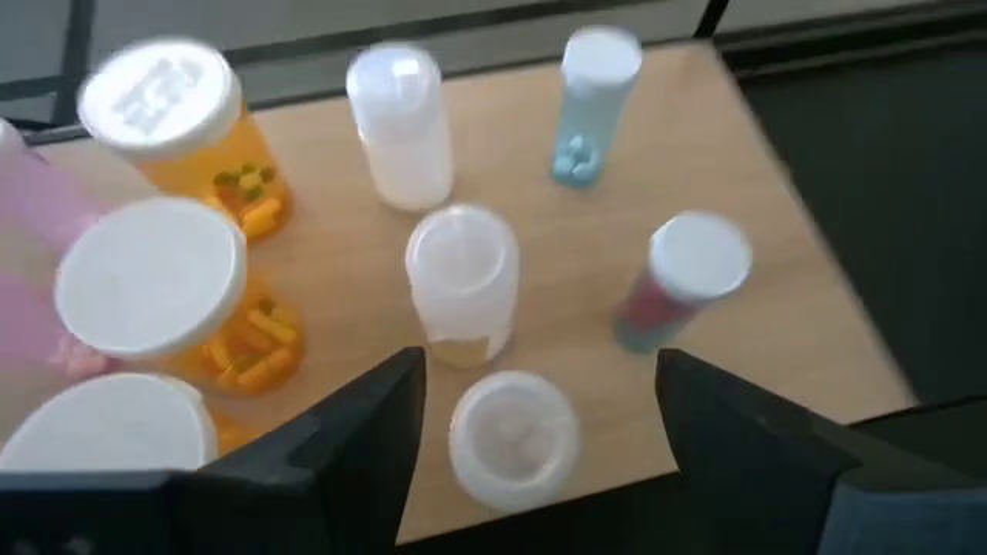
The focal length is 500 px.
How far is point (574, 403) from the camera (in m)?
0.182
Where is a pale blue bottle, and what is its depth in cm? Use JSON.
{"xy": [602, 60], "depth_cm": 17.0}
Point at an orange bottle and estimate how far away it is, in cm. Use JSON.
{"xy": [162, 108], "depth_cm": 15.0}
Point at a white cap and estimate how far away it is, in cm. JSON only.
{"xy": [151, 269], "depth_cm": 12.8}
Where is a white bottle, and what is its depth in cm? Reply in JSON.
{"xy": [392, 76], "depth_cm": 16.5}
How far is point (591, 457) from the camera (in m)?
0.175
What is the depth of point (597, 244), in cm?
21.0
